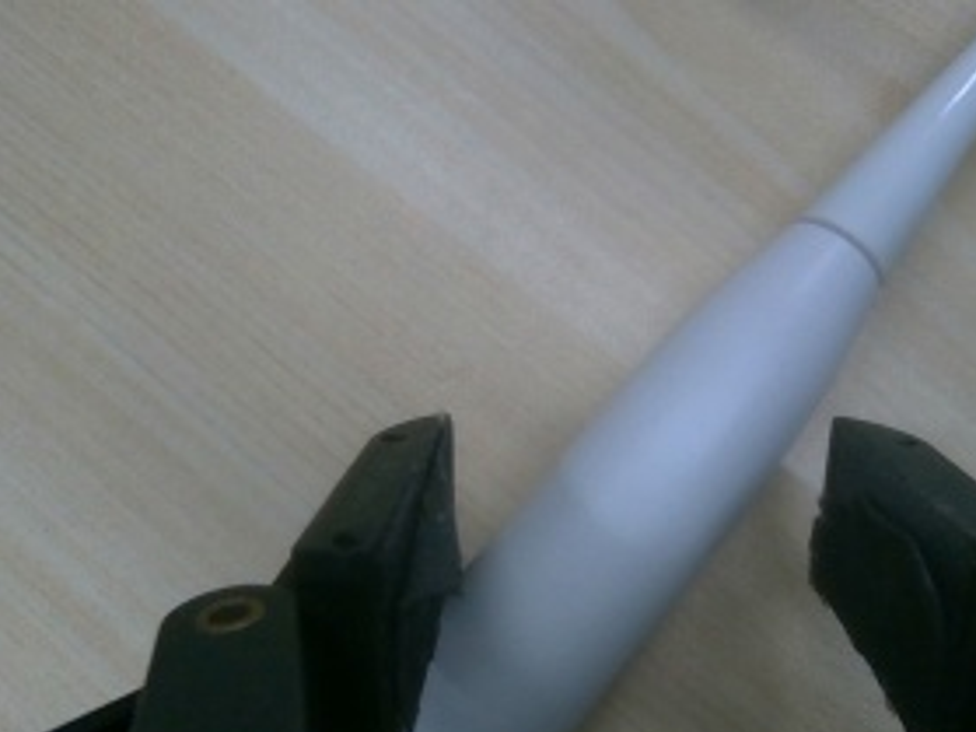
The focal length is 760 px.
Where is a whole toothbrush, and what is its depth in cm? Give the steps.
Location: (578, 579)
Edge pixels: (637, 375), (764, 474)
Size in the image = √((764 − 637)² + (474 − 375)²) = 161 px
True size ≈ 2.5 cm
Distance = focal length × true size ÷ size in the image = 760 × 2.5 ÷ 161 = 11.8 cm
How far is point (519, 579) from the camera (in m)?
0.10
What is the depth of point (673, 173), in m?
0.13
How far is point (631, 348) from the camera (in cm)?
12.7
